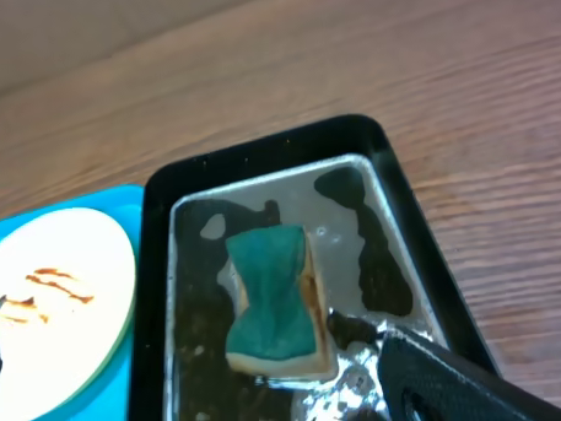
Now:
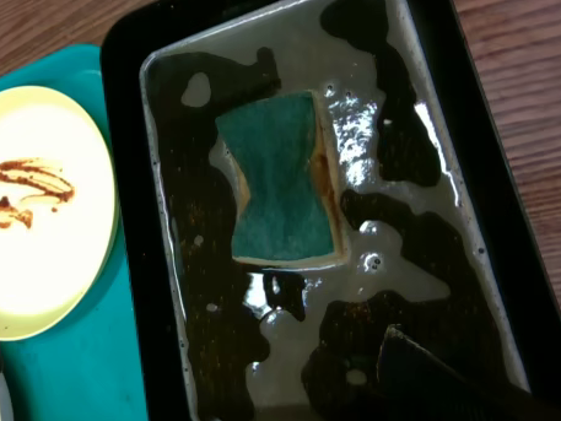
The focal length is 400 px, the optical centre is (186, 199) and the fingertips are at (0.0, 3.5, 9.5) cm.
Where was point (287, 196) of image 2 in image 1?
[278, 304]
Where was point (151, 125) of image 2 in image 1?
[173, 249]
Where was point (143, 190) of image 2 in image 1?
[156, 297]
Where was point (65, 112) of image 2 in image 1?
[105, 230]
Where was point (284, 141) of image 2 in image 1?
[279, 259]
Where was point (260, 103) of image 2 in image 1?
[263, 230]
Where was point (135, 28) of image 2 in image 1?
[173, 175]
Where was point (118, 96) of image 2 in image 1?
[151, 222]
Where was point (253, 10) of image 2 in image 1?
[265, 173]
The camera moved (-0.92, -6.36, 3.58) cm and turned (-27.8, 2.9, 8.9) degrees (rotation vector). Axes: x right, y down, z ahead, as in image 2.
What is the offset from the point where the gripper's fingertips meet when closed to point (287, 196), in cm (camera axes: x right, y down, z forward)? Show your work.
Same point in image 1: (278, 304)
Lens distortion: small
Without the rotation = (278, 304) rotated by (27.8, -2.9, -8.9) degrees = (256, 93)
Shift in y = 93 - 196 = -103 px
Pixels from centre = 93 - 199 = -106 px
Depth = (focal length * move down - pixels from centre * move ahead) / shift = (400 * (-6.36) - (-106) * 3.58) / (-103) = (-2544 - (-379.48)) / (-103) = -2164.52 / (-103) = 21.0 cm
Right of the camera = (x - centre x) * depth / focal length = (287 - 186) * 21.0 / 400 = 5.3 cm
Down from the camera = (y - centre y) * depth / focal length = (196 - 199) * 21.0 / 400 = -0.2 cm
Offset = (right, down, depth) - fingertips = (5.3, -0.2, 21.0) - (0.0, 3.5, 9.5) = (5.3, -3.7, 11.5) cm
Between the fingers? no
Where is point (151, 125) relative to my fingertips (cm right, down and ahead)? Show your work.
Same point in image 1: (173, 249)
Lens distortion: small
Without the rotation = (173, 249) rotated by (27.8, -2.9, -8.9) degrees = (143, 52)
Shift in y = 52 - 125 = -73 px
Pixels from centre = 52 - 199 = -147 px
Depth = (focal length * move down - pixels from centre * move ahead) / shift = (400 * (-6.36) - (-147) * 3.58) / (-73) = (-2544 - (-526.26)) / (-73) = -2017.74 / (-73) = 27.6 cm
Right of the camera = (x - centre x) * depth / focal length = (151 - 186) * 27.6 / 400 = -2.4 cm
Down from the camera = (y - centre y) * depth / focal length = (125 - 199) * 27.6 / 400 = -5.1 cm
Offset = (right, down, depth) - fingertips = (-2.4, -5.1, 27.6) - (0.0, 3.5, 9.5) = (-2.4, -8.6, 18.1) cm
Between the fingers? no
